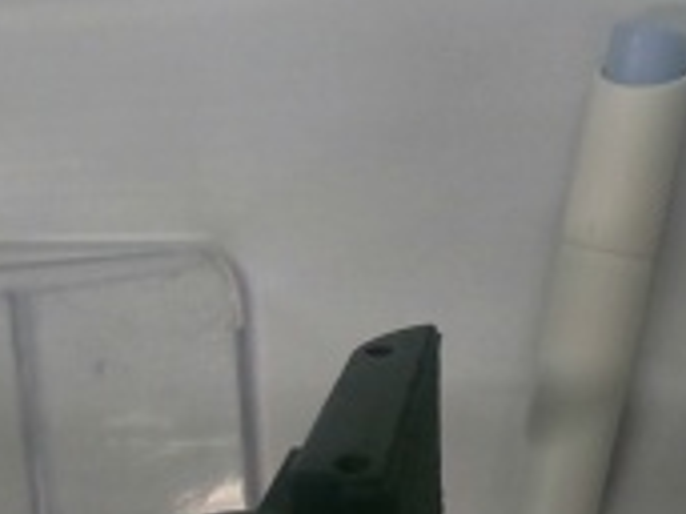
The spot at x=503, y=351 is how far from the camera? 12.7 centimetres or so.
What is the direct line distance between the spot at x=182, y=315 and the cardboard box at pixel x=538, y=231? The camera can't see the cardboard box from here.
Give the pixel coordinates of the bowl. This image doesn't seem to have a bowl in it.
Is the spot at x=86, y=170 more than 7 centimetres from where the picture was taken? yes
